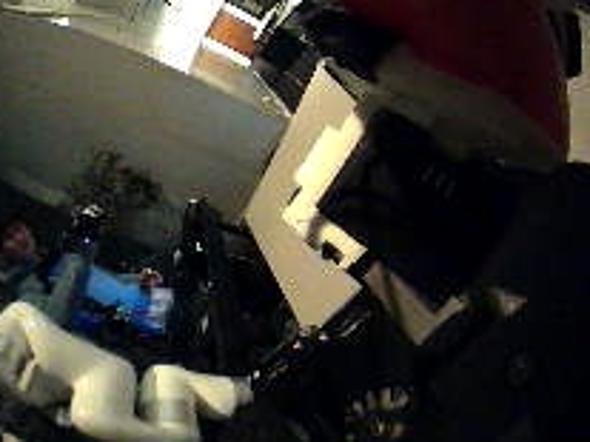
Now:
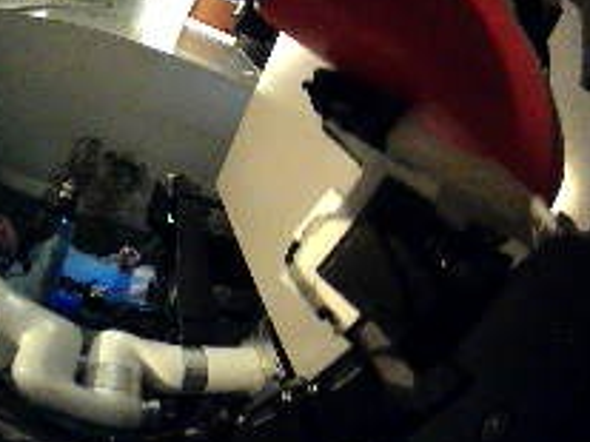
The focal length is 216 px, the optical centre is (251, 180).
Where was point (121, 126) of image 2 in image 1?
[139, 143]
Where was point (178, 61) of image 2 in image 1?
[196, 81]
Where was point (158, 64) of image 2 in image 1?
[177, 83]
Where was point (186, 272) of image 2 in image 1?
[214, 299]
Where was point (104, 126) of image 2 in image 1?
[122, 141]
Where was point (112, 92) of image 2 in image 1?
[133, 109]
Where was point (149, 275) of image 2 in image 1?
[167, 297]
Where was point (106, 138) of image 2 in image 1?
[124, 153]
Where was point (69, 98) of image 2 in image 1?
[89, 111]
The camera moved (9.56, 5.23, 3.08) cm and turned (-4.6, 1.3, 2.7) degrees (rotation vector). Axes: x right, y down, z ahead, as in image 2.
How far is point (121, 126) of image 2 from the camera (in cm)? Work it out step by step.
In image 1: (139, 143)
Lens distortion: too large to triangulate
Depth by eye ≈ 172.4 cm
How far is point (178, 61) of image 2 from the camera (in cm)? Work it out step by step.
In image 1: (196, 81)
Lens distortion: too large to triangulate
Depth by eye ≈ 156.1 cm
